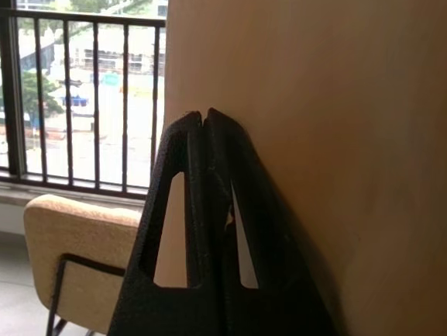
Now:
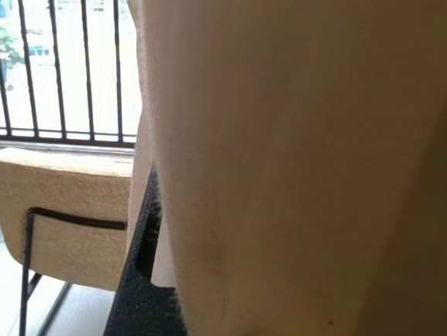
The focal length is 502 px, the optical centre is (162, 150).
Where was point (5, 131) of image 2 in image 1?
[41, 178]
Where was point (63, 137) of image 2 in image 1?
[96, 187]
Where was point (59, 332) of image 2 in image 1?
out of view
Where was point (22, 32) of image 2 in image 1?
[65, 83]
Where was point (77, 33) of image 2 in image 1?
[116, 87]
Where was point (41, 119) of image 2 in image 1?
[76, 168]
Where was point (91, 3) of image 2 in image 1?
[132, 59]
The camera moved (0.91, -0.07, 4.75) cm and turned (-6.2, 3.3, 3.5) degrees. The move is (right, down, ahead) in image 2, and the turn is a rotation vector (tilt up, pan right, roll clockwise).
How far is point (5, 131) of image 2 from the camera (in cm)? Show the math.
Same point in image 1: (41, 178)
Lens distortion: small
Without the rotation = (41, 178) rotated by (6.2, -3.3, -3.5) degrees = (10, 132)
Parallax in x = 10 - 5 = 5 px, too small to triangulate
Depth by eye ≈ 224.6 cm
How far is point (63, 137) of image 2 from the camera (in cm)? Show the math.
Same point in image 1: (96, 187)
Lens distortion: small
Without the rotation = (96, 187) rotated by (6.2, -3.3, -3.5) degrees = (67, 138)
Parallax in x = 67 - 63 = 4 px, too small to triangulate
Depth by eye ≈ 222.7 cm
